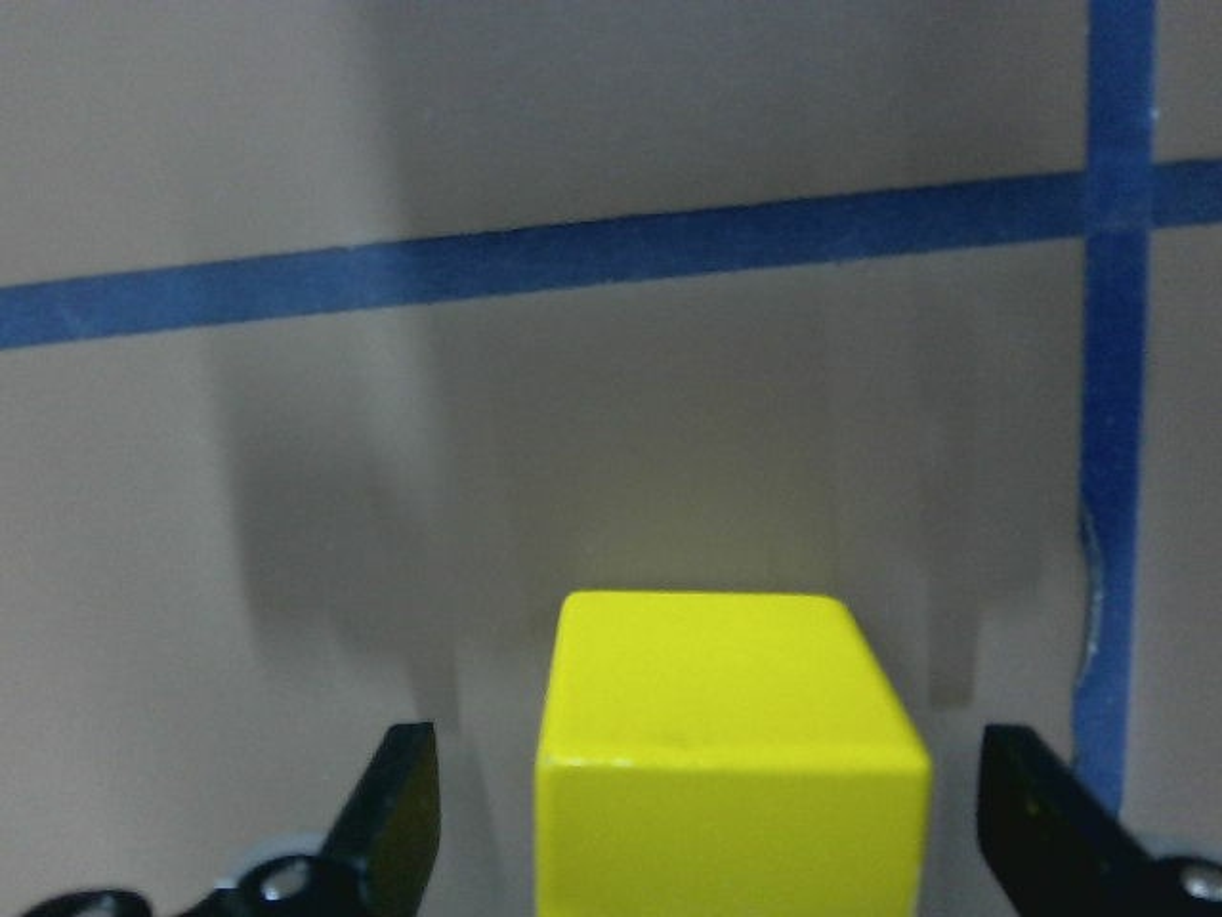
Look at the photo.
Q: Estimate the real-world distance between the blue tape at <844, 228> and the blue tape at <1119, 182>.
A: 4.6 centimetres
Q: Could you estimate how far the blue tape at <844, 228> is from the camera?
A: 15.2 centimetres
